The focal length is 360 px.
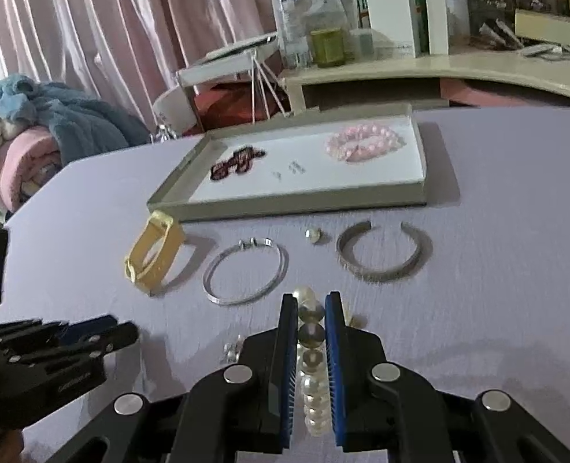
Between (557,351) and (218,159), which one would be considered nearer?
(557,351)

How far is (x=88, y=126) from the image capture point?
3.524 feet

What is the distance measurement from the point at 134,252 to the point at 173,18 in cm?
103.2

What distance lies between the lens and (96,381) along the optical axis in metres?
0.175

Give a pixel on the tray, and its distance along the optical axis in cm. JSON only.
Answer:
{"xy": [289, 210], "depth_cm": 33.7}

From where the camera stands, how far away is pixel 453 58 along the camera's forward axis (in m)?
0.708

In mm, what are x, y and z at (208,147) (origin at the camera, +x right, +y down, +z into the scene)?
(-115, -124, 512)

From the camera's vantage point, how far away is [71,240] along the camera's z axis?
1.409 ft

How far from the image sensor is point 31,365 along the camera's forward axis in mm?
155

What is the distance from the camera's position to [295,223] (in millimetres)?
334

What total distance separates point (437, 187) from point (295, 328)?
10.68 inches

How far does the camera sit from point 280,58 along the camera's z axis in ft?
2.794

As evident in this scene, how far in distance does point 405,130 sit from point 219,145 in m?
0.269

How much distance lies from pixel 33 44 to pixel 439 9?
161.2 centimetres

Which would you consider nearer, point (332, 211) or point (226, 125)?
point (332, 211)

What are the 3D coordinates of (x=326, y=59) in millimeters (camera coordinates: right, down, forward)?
(96, -412, 784)

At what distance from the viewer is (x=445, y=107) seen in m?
0.745

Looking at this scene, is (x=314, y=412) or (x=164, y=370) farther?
(x=164, y=370)
